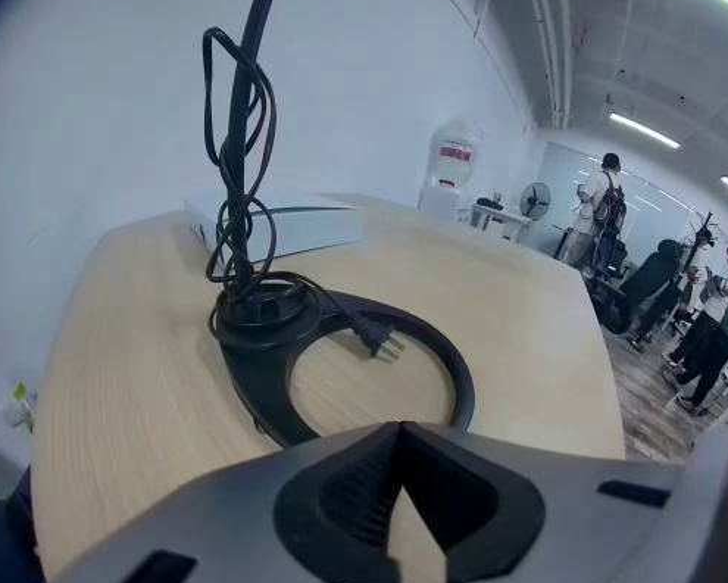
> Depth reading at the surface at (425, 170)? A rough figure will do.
~1.36 m
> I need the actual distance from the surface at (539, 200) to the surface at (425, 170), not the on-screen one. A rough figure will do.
~3.25 m
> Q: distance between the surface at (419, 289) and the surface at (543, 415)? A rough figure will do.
~0.19 m
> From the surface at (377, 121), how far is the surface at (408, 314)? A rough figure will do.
~1.13 m
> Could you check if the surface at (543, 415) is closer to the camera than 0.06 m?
no
